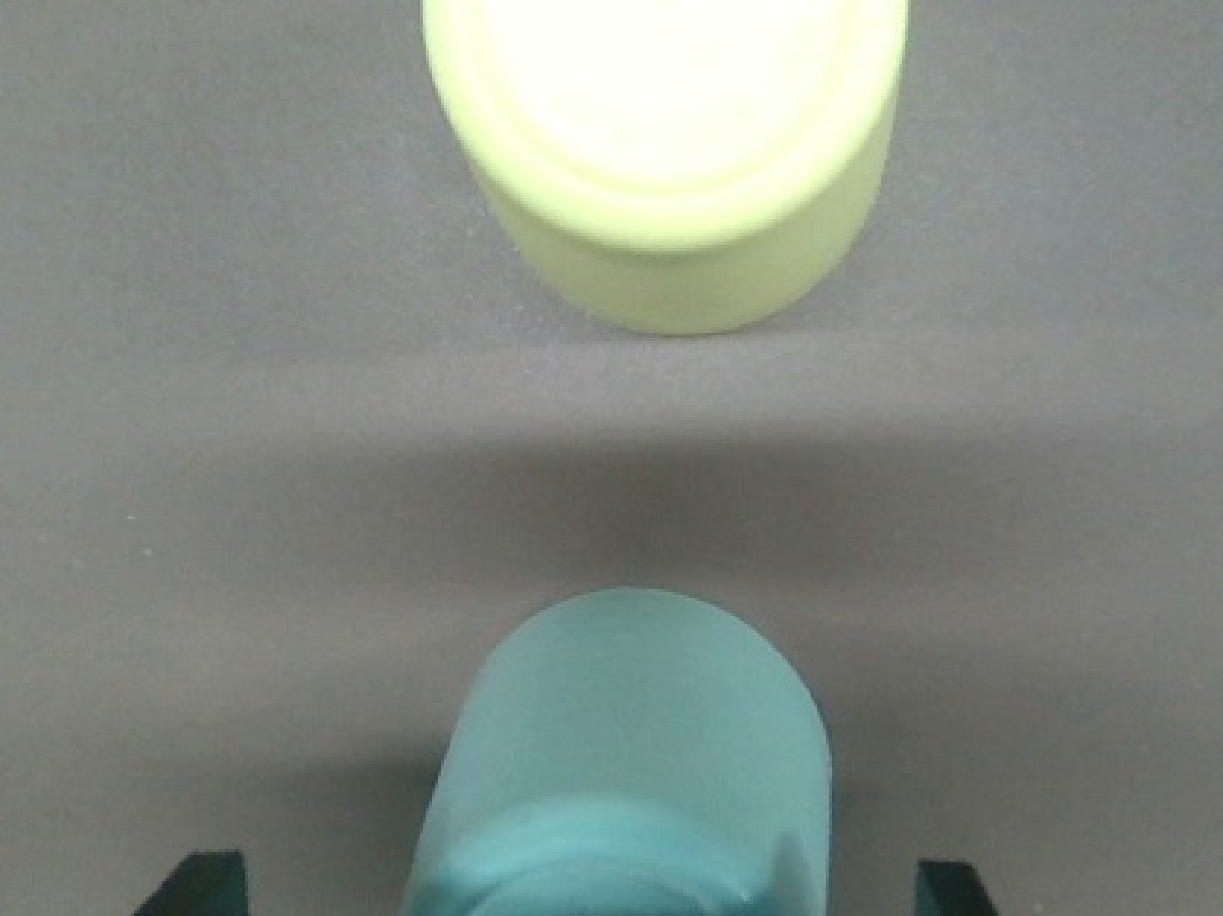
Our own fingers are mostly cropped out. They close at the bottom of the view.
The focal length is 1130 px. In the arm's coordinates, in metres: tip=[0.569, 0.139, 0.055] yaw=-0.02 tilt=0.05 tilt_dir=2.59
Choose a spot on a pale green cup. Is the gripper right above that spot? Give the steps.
Pale green cup: pixel (617, 908)
Spot straight below the gripper: (592, 888)
Gap right in the picture ≈ 0.006 m
Gap up in the picture ≈ 0.009 m
Picture right, in the arm's axes = (cos(yaw), sin(yaw)) = (cos(-0.02), sin(-0.02)) = (1.000, -0.020)
Picture up, in the arm's axes = (-sin(yaw), cos(yaw)) = (0.020, 1.000)
Move = gap right × picture right + gap up × picture up = 0.006 × (1.000, -0.020) + 0.009 × (0.020, 1.000) = (0.006, 0.009) m
Goal = tip + move = (0.569, 0.139) + (0.006, 0.009) = (0.575, 0.148) m
Distance to move = √(0.006² + 0.009²) = 0.011 m
Lined up (within 0.02 m)? 0.011 < 0.02, so yes
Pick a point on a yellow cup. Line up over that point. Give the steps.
Yellow cup: pixel (666, 42)
Spot straight below the gripper: (592, 888)
Gap right in the picture ≈ 0.014 m
Gap up in the picture ≈ 0.112 m
Picture right, in the arm's axes = (cos(yaw), sin(yaw)) = (cos(-0.02), sin(-0.02)) = (1.000, -0.020)
Picture up, in the arm's axes = (-sin(yaw), cos(yaw)) = (0.020, 1.000)
Move = gap right × picture right + gap up × picture up = 0.014 × (1.000, -0.020) + 0.112 × (0.020, 1.000) = (0.016, 0.112) m
Goal = tip + move = (0.569, 0.139) + (0.016, 0.112) = (0.585, 0.251) m
Distance to move = √(0.016² + 0.112²) = 0.113 m
Lined up already (within 0.02 m)? 0.113 ≥ 0.02, so no
